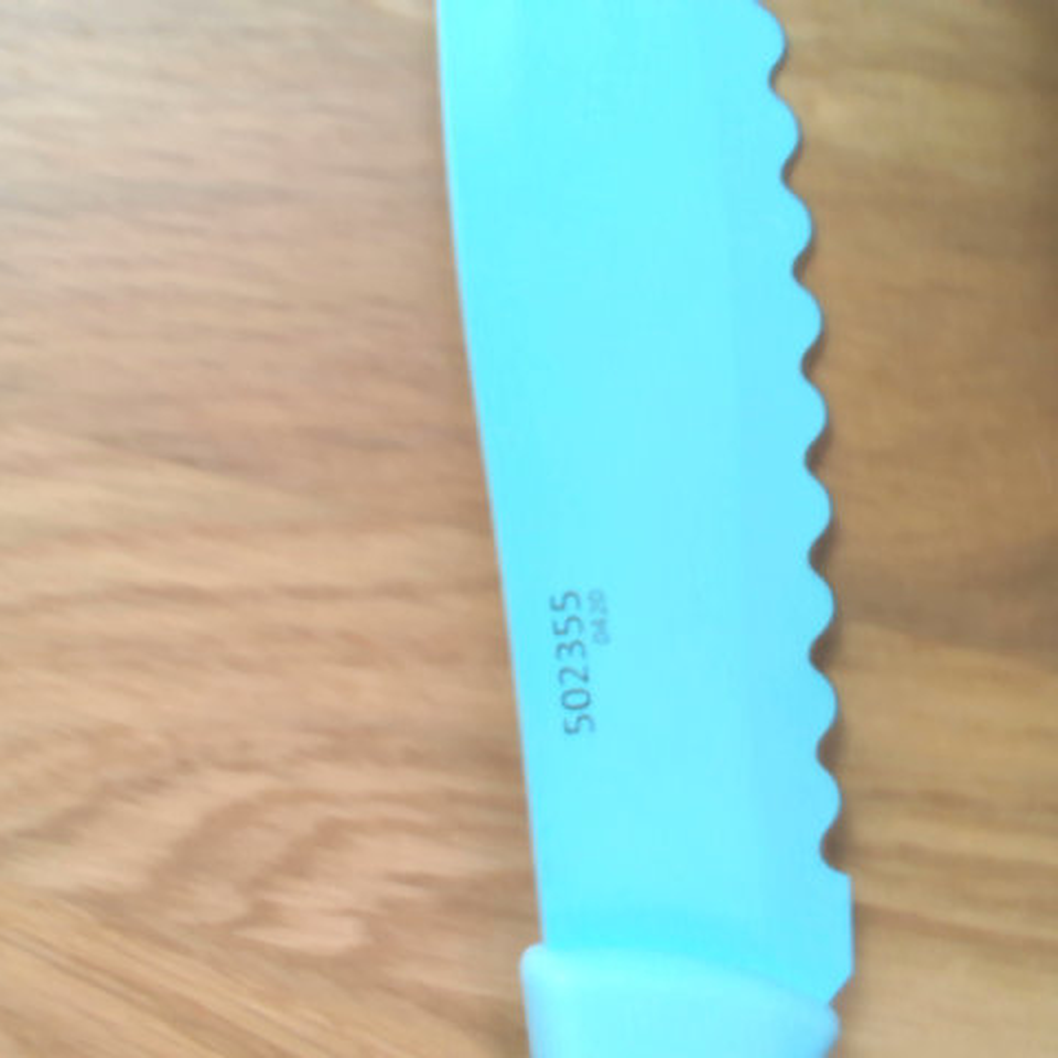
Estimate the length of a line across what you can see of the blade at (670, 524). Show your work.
True size ≈ 3.4 cm
Opposite edges: (496, 541), (828, 510)
Apparent size = √((828 - 496)² + (541 - 510)²) = 333 px
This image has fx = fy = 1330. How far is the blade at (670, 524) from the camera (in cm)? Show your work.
Distance = focal length · true size / apparent size = 1330 · 3.4 / 333 = 13.6 cm
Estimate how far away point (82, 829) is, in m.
0.142
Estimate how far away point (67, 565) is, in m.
0.141
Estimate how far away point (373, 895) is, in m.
0.142
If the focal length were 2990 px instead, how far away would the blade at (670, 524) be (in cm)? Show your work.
Distance = focal length · true size / apparent size = 2990 · 3.4 / 333 = 30.5 cm
